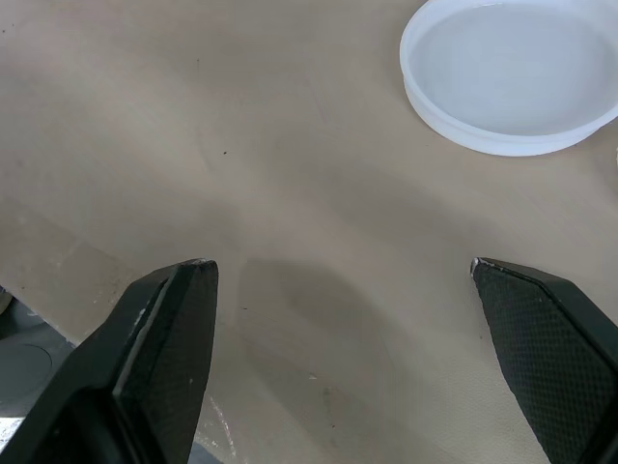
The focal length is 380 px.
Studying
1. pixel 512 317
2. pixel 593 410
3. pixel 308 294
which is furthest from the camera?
pixel 308 294

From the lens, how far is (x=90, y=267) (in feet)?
0.39

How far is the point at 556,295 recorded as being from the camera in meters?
0.07

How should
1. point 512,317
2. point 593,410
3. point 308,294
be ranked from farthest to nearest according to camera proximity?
point 308,294 > point 512,317 > point 593,410

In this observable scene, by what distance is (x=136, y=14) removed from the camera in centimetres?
16.6

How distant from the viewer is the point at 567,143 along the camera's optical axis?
117mm

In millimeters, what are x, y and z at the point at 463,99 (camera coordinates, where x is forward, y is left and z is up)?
(132, -54, 47)

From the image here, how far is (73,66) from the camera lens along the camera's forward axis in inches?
6.32

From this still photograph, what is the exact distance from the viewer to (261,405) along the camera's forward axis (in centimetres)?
9.9

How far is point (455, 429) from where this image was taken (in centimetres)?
9.3

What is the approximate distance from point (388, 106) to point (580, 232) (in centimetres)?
7.3

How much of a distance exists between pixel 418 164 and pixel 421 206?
0.61 inches

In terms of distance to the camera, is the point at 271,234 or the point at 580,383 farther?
the point at 271,234

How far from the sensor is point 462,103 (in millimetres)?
131

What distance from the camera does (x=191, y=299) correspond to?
7.7cm

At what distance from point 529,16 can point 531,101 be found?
3.9cm

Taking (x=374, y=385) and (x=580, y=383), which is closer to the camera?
(x=580, y=383)

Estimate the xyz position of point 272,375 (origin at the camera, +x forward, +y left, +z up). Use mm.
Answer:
(102, 10, -39)

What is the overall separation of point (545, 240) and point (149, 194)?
0.13 metres

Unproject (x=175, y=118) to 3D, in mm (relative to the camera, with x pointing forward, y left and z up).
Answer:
(141, 51, 43)

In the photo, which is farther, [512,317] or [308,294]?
[308,294]

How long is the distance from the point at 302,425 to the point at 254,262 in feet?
0.15
